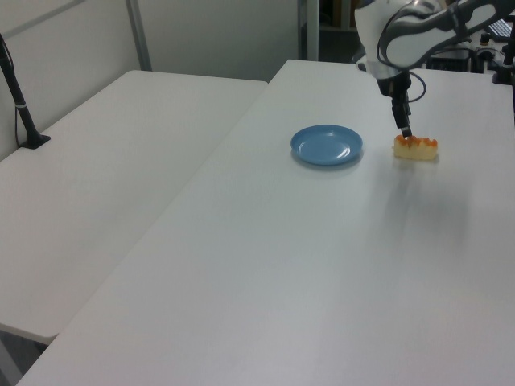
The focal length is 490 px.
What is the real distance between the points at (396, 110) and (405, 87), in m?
0.059
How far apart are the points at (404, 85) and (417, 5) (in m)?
0.197
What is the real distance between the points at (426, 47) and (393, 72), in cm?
16.6
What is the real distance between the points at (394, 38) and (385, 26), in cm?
10.3
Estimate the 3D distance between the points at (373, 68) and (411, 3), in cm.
16.5
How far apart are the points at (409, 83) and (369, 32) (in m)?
0.175
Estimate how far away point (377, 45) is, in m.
1.086
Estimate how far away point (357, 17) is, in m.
1.068
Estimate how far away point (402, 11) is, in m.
1.015
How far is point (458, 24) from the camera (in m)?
0.910
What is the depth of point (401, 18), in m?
0.991
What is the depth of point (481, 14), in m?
0.885
